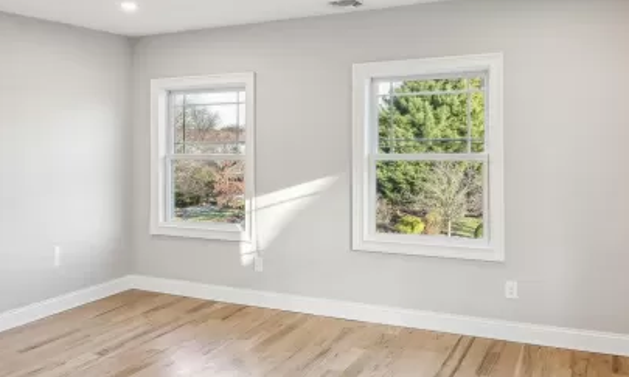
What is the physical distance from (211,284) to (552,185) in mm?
3026

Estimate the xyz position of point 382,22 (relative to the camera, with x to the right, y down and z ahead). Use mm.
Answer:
(532, -1281, 4010)

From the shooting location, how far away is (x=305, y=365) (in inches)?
136

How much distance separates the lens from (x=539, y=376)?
315 centimetres

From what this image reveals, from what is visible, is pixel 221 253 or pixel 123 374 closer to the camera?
pixel 123 374

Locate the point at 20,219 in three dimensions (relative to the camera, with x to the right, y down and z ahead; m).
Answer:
(-2.29, 0.23, 4.46)

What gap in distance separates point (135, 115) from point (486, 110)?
10.9 feet

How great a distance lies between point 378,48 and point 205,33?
1.69m

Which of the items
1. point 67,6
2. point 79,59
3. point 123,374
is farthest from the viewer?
point 79,59

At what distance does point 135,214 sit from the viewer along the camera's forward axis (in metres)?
5.36

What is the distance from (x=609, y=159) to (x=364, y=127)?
1749mm

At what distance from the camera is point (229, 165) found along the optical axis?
16.4ft

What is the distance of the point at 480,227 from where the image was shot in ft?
12.8

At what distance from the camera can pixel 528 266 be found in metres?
3.61

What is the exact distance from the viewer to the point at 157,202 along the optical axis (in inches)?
206

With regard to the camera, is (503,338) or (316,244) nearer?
(503,338)

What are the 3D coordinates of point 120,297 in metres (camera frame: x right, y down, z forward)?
(-1.74, 0.97, 5.12)

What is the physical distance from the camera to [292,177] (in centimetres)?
448

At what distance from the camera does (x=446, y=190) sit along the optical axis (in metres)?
4.02

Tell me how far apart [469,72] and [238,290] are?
2.68 metres

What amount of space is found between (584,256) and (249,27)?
3191 millimetres

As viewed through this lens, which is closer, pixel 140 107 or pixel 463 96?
pixel 463 96

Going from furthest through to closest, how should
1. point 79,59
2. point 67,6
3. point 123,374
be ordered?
point 79,59 > point 67,6 > point 123,374
